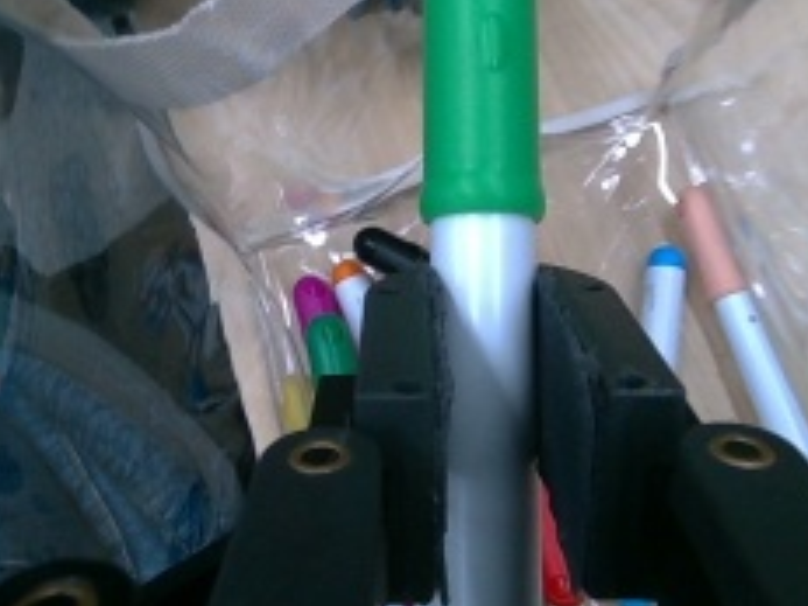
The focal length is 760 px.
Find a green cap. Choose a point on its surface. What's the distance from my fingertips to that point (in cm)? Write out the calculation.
Where the fingertips would meet: at (478, 321), depth ≈ 11.2 cm
Green cap: at (484, 180), depth ≈ 10.9 cm
Ahead = object depth - fingertip depth = 10.9 - 11.2 = -0.3 cm
Right of the fingertips ≈ 0.1 cm
Down from the fingertips ≈ -2.0 cm
Total distance = √(ahead² + right² + down²) = √((-0.3)² + 0.1² + (-2.0)²) = 2.0 cm
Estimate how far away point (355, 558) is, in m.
0.058
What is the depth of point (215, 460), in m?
0.364
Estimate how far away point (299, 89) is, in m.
0.349
